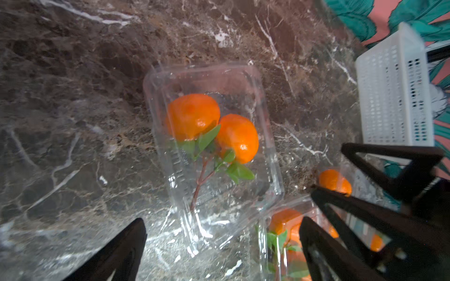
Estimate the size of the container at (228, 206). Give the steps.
Real span: about 24.0 cm
Opposite edges: (198, 66), (233, 235)
Span in pixels = sqrt((233 - 198)^2 + (235 - 66)^2) = 173 px
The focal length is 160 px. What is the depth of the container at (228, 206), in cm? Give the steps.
Distance from the camera = focal length * real span / span in pixels = 160 * 24.0 / 173 = 22.2 cm
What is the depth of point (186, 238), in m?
0.20
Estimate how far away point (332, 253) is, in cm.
6.9
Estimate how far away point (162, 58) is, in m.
0.20
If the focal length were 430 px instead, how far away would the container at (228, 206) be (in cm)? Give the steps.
Distance from the camera = focal length * real span / span in pixels = 430 * 24.0 / 173 = 59.7 cm
